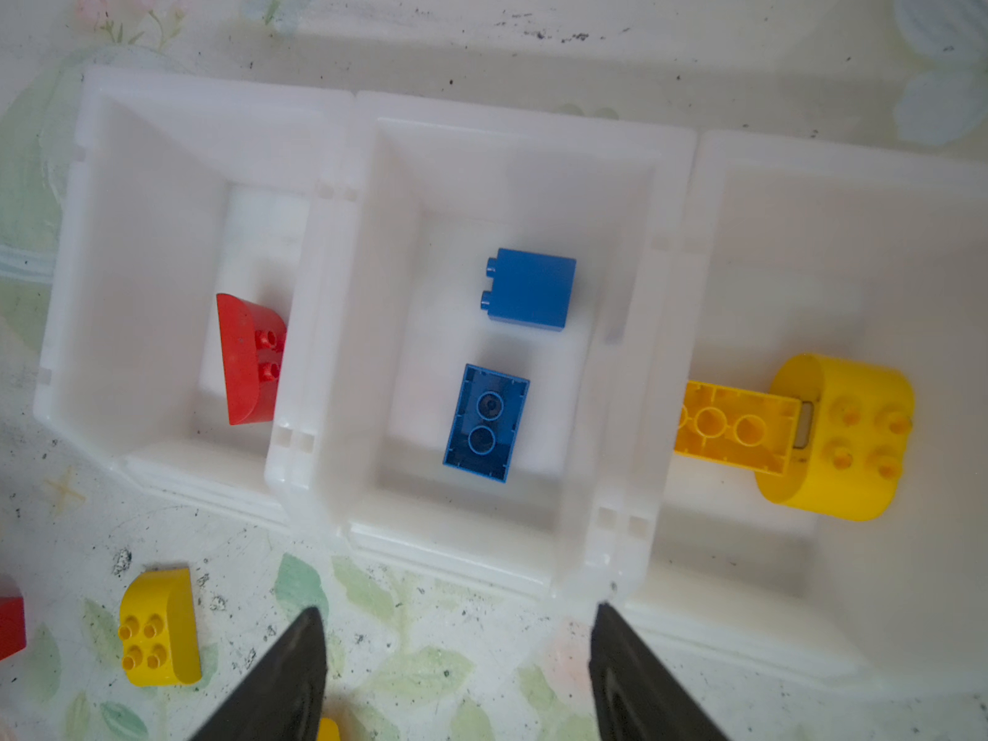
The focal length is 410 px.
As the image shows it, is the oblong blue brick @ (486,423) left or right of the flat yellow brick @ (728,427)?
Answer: Left.
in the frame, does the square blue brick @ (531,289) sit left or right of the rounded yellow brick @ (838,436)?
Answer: Left.
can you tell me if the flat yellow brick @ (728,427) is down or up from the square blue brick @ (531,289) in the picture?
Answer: Down.
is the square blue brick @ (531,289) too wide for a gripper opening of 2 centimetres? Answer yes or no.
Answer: Yes.
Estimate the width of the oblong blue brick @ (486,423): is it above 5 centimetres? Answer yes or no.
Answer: No.
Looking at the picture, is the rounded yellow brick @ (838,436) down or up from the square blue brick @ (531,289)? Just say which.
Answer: Down.
